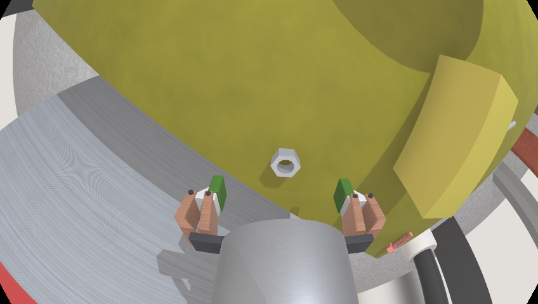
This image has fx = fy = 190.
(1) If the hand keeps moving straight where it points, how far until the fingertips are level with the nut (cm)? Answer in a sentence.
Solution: Looking down the gripper's axis, the fingertips are behind the nut by 3.2 cm.
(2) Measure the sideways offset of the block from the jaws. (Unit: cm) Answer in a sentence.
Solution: The TCP must translate sideways to align with the block, by 14.4 cm to the right.
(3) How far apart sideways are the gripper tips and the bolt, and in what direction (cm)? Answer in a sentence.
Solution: The left/right gap between the gripper fingers and the bolt measures 23.1 cm to the right.
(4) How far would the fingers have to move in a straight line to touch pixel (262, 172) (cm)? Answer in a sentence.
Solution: The straight-line distance between the gripper tips and pixel (262, 172) is 4.6 cm.
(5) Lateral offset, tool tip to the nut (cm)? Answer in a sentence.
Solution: The sideways correction needed to align the end effector with the nut is 0.5 cm to the right.
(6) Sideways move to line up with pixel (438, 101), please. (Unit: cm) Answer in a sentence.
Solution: The TCP must translate sideways to align with pixel (438, 101), by 14.9 cm to the right.
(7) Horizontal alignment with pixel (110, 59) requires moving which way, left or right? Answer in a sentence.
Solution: Measured against the claw, pixel (110, 59) lies left.
